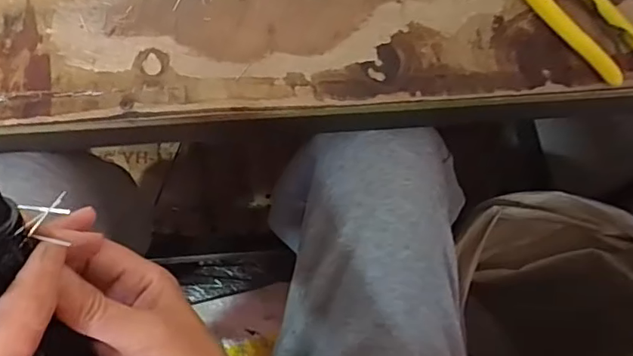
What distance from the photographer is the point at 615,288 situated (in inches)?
27.46

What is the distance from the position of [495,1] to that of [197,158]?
771 millimetres

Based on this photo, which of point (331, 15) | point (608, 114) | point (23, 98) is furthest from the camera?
point (608, 114)

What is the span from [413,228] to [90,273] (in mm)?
244

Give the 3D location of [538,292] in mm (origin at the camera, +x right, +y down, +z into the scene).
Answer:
(302, 156, 792)

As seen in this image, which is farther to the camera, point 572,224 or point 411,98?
point 572,224

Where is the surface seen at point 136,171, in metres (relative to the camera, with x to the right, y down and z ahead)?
(-0.365, -0.014, 1.067)

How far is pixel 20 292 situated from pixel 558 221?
658 mm

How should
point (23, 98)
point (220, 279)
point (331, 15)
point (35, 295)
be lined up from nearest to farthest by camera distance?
point (35, 295) → point (23, 98) → point (331, 15) → point (220, 279)

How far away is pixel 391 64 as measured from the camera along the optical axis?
40.6 cm

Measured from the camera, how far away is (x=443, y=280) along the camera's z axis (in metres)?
0.43

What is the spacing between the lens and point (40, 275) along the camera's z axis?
20.9 cm

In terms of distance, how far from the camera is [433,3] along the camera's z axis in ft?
1.41

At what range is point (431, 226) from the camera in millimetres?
428

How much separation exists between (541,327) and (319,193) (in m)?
0.46

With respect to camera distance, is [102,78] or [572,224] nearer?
[102,78]

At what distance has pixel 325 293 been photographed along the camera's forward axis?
1.448 ft

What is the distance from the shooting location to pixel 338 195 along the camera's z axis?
44.2cm

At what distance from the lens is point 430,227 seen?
0.43 metres

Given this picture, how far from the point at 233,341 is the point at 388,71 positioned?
2.421 ft

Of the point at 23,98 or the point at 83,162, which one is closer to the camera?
the point at 23,98

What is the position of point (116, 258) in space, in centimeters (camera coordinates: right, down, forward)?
(-10.2, 4.1, 26.9)

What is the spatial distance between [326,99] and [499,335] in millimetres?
623
